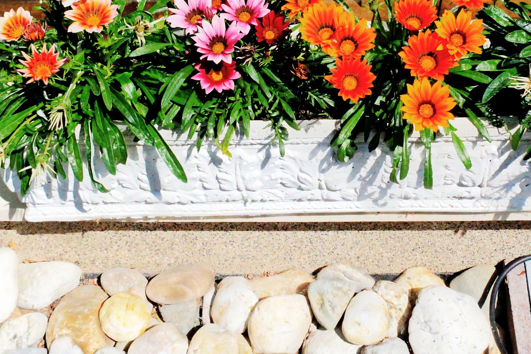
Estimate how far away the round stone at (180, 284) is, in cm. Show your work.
Edges: (146, 293), (214, 275)
Actual size ~ 25.1 cm
Size in the image = sqrt((214 - 146)**2 + (293 - 275)**2) = 70 px
Focal length ~ 740 px
Depth = focal length * actual size / size in the image = 740 * 25.1 / 70 = 265.3 cm
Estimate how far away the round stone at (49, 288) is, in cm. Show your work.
Edges: (18, 274), (81, 274)
Actual size ~ 22.3 cm
Size in the image = 81 - 18 = 63 px
Depth = focal length * actual size / size in the image = 740 * 22.3 / 63 = 261.9 cm
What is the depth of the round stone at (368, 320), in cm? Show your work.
Edges: (365, 289), (365, 344)
Actual size ~ 18.3 cm
Size in the image = 344 - 289 = 55 px
Depth = focal length * actual size / size in the image = 740 * 18.3 / 55 = 246.2 cm
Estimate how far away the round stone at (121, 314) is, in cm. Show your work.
Edges: (98, 316), (151, 316)
Actual size ~ 17.7 cm
Size in the image = 151 - 98 = 53 px
Depth = focal length * actual size / size in the image = 740 * 17.7 / 53 = 247.1 cm
